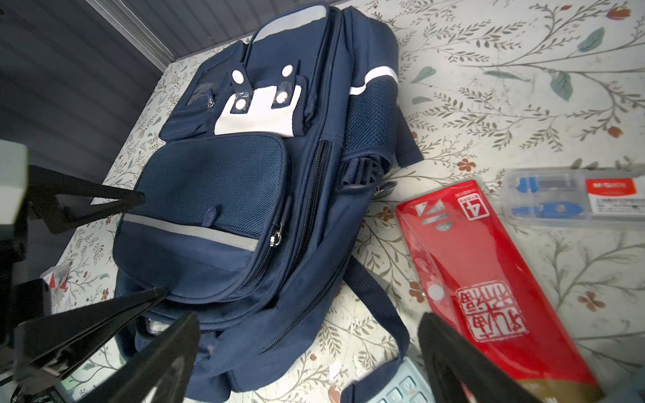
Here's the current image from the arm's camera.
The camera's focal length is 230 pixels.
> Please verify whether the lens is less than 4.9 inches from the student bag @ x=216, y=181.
no
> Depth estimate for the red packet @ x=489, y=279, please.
7.2 inches.
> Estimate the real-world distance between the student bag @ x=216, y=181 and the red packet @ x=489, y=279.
I get 10.3 inches.
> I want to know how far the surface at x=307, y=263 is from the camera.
Depth: 7.2 inches.
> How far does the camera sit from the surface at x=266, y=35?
That's 12.3 inches.
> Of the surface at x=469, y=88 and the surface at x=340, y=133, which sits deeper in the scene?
The surface at x=469, y=88.
